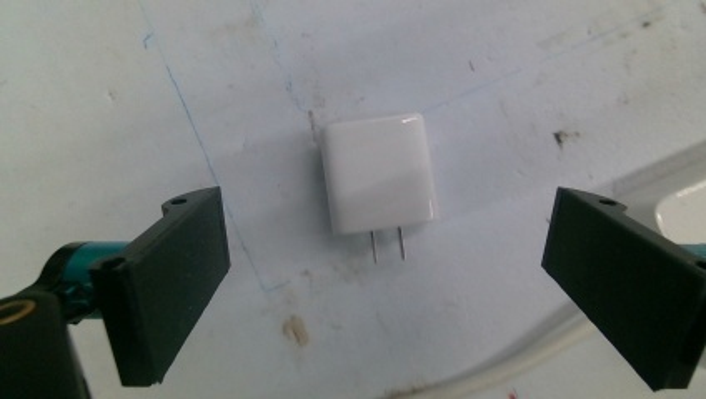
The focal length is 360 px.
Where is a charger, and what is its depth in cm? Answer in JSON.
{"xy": [380, 175], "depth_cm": 16.2}
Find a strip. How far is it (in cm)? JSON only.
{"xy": [686, 203], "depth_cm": 15.4}
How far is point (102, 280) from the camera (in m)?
0.062
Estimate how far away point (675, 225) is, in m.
0.153
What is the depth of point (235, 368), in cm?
17.8
